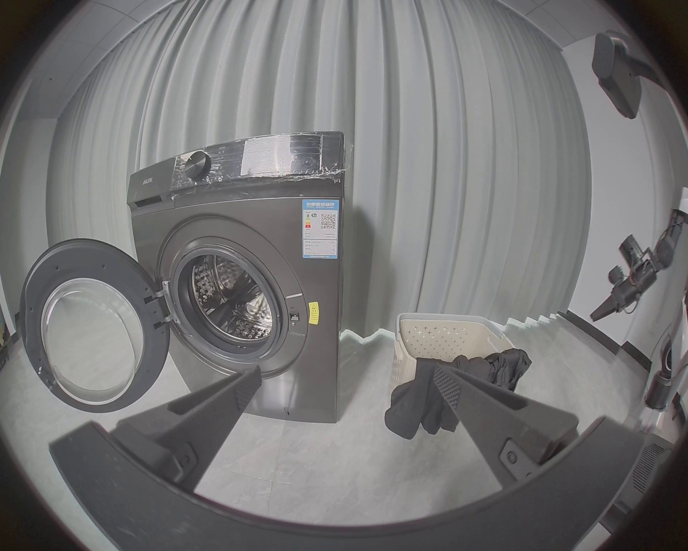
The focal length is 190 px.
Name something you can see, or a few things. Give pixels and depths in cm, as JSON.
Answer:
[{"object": "drum", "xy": [229, 297], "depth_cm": 74.2}]

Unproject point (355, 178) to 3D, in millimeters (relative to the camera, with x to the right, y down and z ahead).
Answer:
(56, -476, 849)

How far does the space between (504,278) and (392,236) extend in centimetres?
84.9

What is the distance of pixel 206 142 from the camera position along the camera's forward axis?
70.5cm

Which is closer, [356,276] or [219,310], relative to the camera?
[219,310]

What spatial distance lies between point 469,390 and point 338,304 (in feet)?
1.113

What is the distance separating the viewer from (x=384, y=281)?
1.004 meters

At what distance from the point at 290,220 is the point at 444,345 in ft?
2.412

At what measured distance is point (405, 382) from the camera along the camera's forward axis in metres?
0.475

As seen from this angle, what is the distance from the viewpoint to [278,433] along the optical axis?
0.513 m

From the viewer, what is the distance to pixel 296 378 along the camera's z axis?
471mm

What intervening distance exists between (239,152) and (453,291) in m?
1.173

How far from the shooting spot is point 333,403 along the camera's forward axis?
1.671 feet

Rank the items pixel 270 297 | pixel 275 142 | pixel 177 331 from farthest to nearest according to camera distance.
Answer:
pixel 177 331 → pixel 270 297 → pixel 275 142

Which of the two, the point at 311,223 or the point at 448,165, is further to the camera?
the point at 448,165

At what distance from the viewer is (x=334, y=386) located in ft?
1.578

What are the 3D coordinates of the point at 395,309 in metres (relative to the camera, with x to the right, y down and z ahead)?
(0.300, 0.196, 1.055)

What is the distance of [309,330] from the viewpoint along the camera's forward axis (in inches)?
16.40
